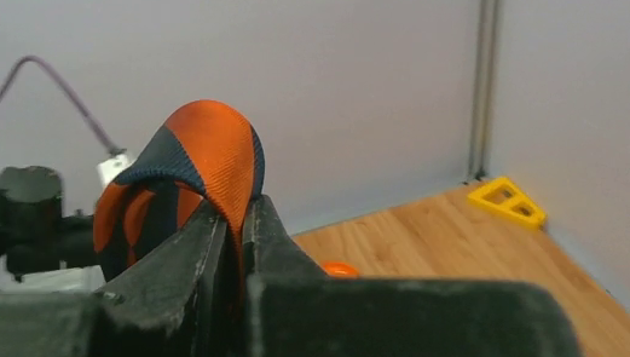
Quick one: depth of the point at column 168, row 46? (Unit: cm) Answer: 78.3
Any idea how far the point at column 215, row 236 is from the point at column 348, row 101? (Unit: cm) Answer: 85.6
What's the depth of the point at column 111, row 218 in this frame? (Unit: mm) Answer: 149
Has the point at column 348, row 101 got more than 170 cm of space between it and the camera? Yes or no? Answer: no
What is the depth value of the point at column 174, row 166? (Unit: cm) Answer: 12.5
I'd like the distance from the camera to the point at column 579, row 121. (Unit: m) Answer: 0.803
